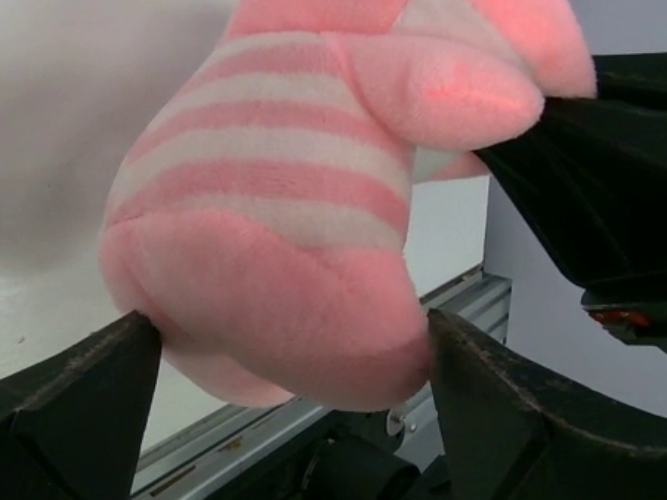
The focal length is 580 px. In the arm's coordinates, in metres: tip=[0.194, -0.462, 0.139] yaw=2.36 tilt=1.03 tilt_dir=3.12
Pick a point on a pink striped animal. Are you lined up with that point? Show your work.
Pink striped animal: pixel (404, 31)
Spot straight below the gripper: (55, 247)
Offset right in the image ≈ 0.017 m
Offset up in the image ≈ 0.070 m
Image right, in the arm's axes = (cos(yaw), sin(yaw)) = (cos(2.36), sin(2.36)) = (-0.710, 0.704)
Image up, in the arm's axes = (-sin(yaw), cos(yaw)) = (-0.704, -0.710)
Move = offset right × image right + offset up × image up = 0.017 × (-0.710, 0.704) + 0.070 × (-0.704, -0.710) = (-0.061, -0.038) m
Goal = tip + move = (0.194, -0.462) + (-0.061, -0.038) = (0.133, -0.500) m
Distance to move = √((-0.061)² + (-0.038)²) = 0.072 m
Lined up (within 0.02 m)? 0.072 ≥ 0.02, so no
